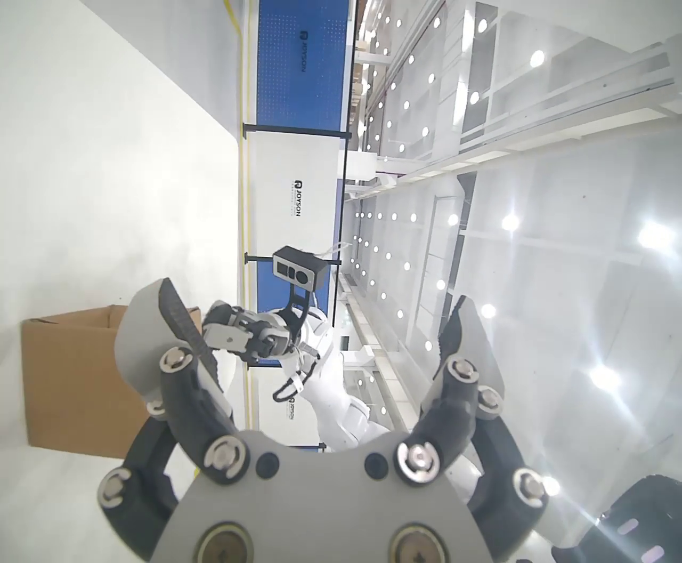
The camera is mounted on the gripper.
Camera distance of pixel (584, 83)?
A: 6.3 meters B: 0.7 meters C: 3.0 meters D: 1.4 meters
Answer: C
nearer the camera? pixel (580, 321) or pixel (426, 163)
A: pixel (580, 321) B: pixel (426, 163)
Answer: A
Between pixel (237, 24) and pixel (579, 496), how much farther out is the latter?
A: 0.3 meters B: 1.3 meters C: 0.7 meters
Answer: B
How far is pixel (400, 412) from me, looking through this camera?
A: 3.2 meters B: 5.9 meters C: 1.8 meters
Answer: B
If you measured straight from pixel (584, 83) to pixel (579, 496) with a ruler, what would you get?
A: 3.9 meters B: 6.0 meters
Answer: B
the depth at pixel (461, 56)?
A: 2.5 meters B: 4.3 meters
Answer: B
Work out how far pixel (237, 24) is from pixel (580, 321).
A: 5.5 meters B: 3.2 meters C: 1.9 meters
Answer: A
